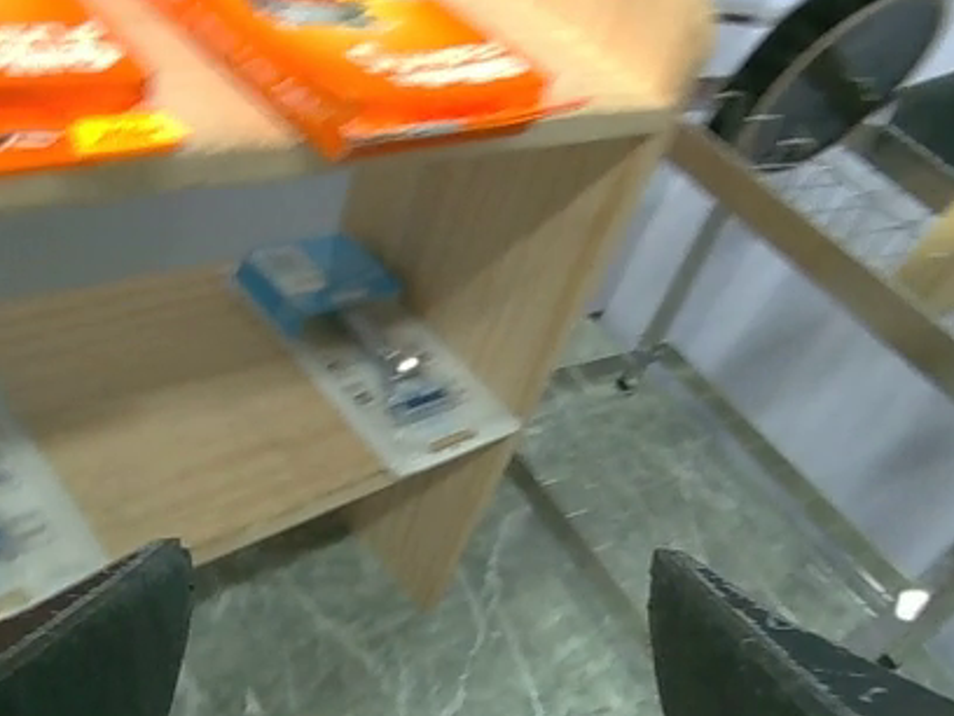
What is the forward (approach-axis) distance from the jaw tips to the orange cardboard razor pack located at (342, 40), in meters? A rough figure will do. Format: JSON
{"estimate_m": 0.23}
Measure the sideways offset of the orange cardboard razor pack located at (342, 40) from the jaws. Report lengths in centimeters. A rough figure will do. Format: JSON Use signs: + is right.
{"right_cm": -4}
